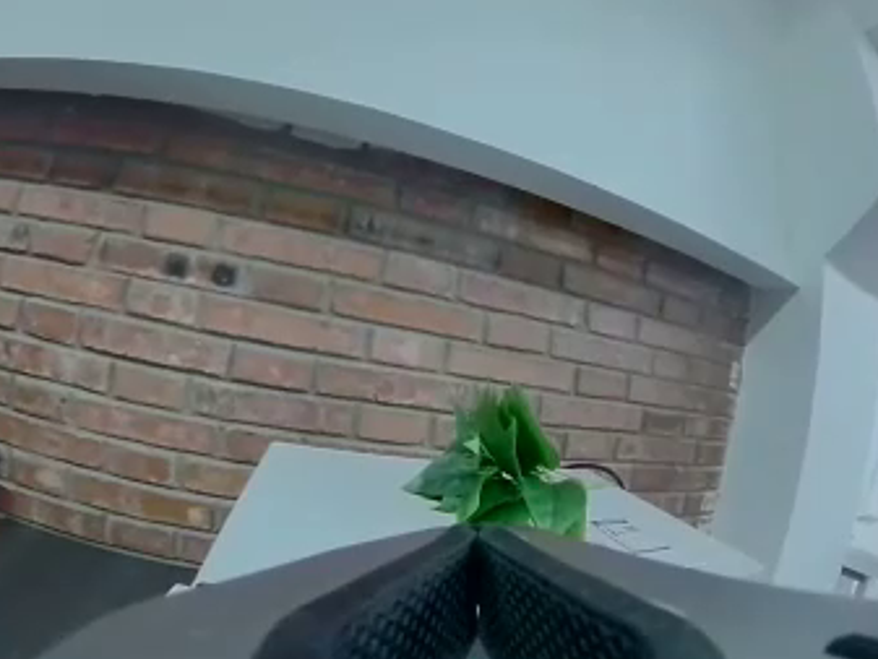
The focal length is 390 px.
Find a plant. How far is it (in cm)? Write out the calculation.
Location: (496, 467)
Edge pixels: (457, 437), (585, 527)
Size in pixels = sqrt((585 - 457)**2 + (527 - 437)**2) = 156 px
Real size ~ 11.9 cm
Depth = focal length * real size / size in pixels = 390 * 11.9 / 156 = 29.8 cm
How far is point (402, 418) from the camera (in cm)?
57.8
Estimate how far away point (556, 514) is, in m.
0.275
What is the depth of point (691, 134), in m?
0.596
